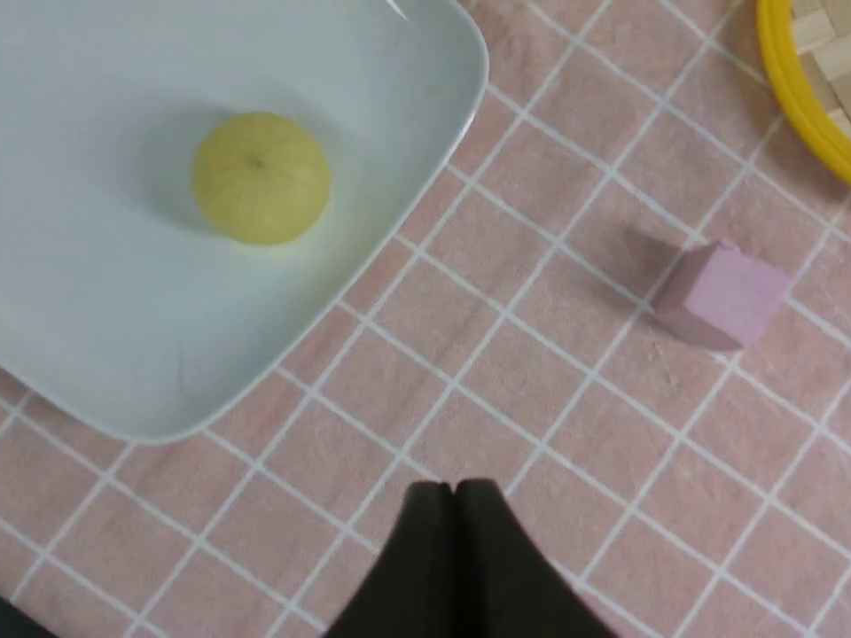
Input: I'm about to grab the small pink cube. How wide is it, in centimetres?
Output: My estimate is 4.5 centimeters.
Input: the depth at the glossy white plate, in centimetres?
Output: Looks like 35.4 centimeters.
